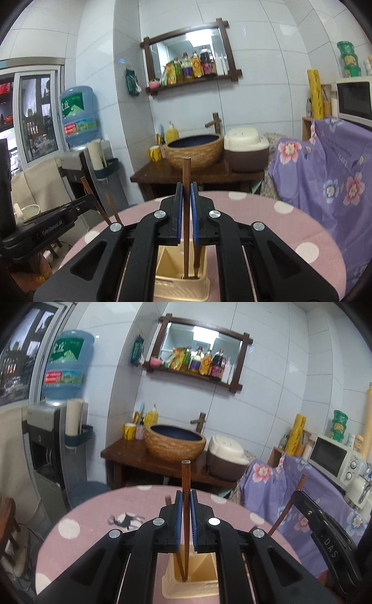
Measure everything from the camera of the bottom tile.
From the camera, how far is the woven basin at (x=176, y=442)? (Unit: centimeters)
Its depth is about 72.4 cm.
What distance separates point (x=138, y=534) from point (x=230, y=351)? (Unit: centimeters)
They're about 128.8 cm apart.
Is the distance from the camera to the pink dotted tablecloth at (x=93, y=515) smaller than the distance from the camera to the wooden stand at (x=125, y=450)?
yes
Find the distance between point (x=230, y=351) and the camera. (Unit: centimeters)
88.7 cm from the camera.
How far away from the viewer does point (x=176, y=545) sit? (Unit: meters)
Somewhere near 0.064 m.
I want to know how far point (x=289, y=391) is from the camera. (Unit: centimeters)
97.0 cm or so.
